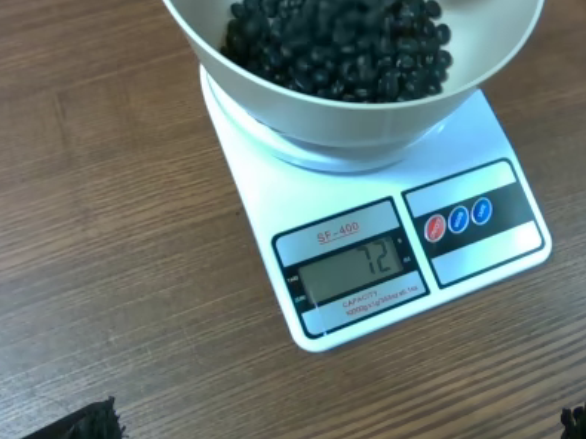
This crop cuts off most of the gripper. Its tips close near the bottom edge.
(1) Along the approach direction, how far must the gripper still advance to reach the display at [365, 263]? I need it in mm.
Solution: about 151mm
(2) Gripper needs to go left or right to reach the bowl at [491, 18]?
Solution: right
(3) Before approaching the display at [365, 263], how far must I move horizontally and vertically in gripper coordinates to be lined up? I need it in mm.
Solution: 5mm to the right / 37mm down
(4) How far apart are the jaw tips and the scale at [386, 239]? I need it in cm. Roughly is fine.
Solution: about 16cm
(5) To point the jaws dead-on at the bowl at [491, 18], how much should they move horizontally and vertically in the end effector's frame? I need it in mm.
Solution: 67mm to the right / 76mm up
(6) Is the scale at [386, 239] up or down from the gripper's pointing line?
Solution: down
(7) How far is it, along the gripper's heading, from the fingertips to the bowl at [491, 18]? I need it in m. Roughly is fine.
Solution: about 0.19m
